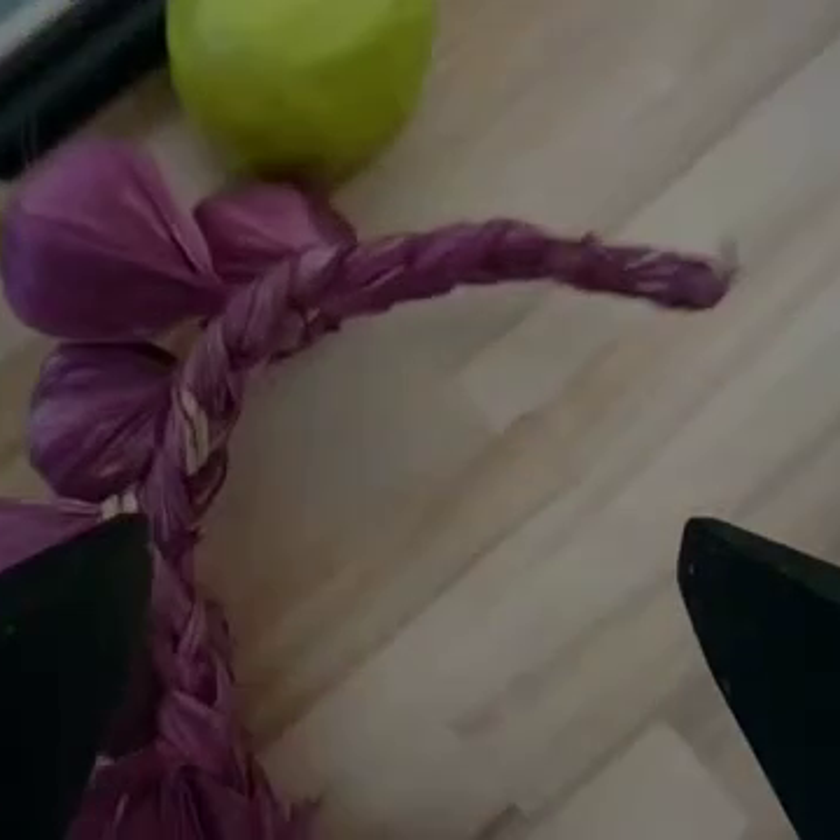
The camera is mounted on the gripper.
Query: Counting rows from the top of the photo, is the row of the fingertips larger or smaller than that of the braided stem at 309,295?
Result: larger
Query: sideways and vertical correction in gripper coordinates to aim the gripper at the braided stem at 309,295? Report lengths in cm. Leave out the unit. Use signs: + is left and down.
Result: (2.2, -2.5)
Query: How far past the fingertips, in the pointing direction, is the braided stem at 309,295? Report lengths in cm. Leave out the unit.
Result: 7.7
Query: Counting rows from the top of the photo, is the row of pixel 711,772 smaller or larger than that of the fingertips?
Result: larger
